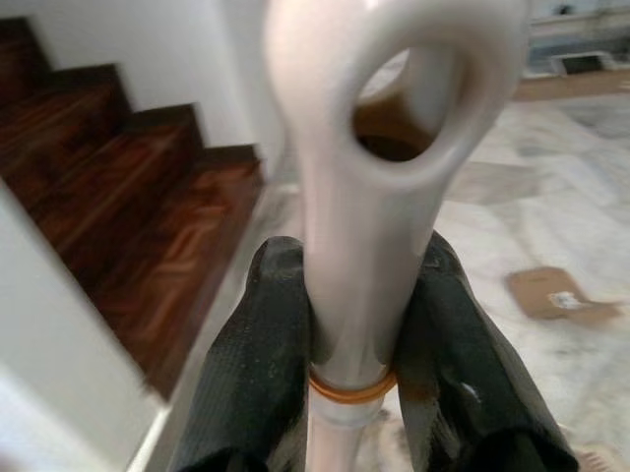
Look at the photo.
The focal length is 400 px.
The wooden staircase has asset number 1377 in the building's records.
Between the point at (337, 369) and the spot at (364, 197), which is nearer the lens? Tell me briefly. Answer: The closer one is the spot at (364, 197).
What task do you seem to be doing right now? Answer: I seem to be gripping a pale handle with a hole in its end.
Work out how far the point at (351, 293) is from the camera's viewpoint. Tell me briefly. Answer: 6.7 cm from the camera.
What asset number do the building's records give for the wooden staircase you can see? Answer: The wooden staircase has asset number 1377.
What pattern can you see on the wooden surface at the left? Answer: parquet-style wood blocks
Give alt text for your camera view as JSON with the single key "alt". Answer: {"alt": "Black gripper fingers around a pale handle with a hole at its end, with wooden stairs and a light floor behind"}
